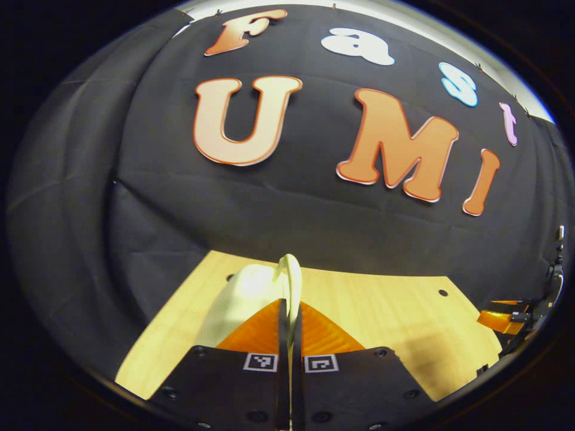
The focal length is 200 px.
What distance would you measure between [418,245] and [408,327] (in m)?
0.390

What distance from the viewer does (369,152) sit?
1.708 feet

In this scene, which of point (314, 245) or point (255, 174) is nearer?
point (255, 174)

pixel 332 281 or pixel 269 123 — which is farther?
pixel 332 281

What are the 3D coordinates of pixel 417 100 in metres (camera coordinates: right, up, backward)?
(0.440, 0.450, -0.423)

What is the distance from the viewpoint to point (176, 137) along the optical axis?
20.99 inches

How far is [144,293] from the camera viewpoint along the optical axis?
0.698 m

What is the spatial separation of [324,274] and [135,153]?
98.3 centimetres

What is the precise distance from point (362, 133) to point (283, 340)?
1.931 ft

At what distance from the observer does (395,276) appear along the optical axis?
2.541 feet

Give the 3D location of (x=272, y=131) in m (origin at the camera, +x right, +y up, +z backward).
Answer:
(-0.046, 0.282, -0.515)

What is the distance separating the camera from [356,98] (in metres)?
0.446

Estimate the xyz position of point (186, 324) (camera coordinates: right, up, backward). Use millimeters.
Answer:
(-287, -344, -401)

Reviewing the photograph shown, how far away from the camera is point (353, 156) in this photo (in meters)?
0.530

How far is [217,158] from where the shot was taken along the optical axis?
562 mm

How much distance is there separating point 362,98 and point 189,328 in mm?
899

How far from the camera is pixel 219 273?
66.1 centimetres

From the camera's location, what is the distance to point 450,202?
548 mm

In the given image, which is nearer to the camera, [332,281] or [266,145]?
[266,145]

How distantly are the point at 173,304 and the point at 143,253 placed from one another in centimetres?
39.1

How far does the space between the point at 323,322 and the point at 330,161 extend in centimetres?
53.1
